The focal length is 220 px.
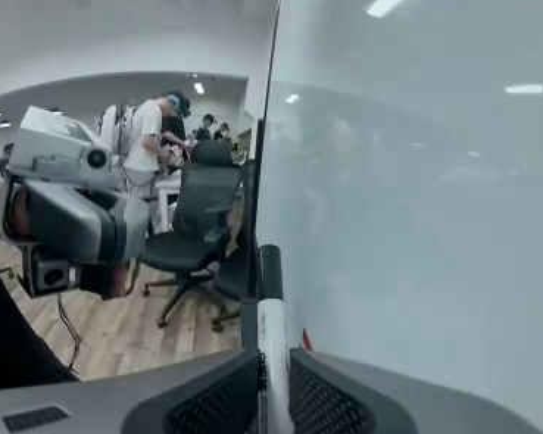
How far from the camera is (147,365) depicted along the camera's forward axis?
1112mm

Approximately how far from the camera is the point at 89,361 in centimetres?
104.0

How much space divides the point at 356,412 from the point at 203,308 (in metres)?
1.802

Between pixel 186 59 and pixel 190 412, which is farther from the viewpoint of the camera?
pixel 186 59

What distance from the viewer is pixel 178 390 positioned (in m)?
0.057

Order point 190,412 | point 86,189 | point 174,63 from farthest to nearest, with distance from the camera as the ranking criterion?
point 174,63 → point 86,189 → point 190,412

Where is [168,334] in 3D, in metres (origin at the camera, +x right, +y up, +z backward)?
(-0.738, -0.816, -1.364)

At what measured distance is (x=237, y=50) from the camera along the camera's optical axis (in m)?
3.232

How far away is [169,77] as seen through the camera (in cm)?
336.7

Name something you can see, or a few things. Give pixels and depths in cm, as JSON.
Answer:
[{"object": "whiteboard marker", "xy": [271, 384], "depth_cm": 9.3}]

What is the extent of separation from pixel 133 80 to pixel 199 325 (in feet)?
13.405

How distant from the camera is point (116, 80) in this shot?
3.176 meters

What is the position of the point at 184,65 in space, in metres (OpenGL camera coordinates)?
(-1.393, 2.476, -3.193)

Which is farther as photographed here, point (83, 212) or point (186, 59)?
point (186, 59)

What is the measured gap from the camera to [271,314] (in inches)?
4.38

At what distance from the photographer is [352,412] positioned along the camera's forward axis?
54mm

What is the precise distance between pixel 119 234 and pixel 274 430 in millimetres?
124

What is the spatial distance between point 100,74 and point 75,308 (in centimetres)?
374.5
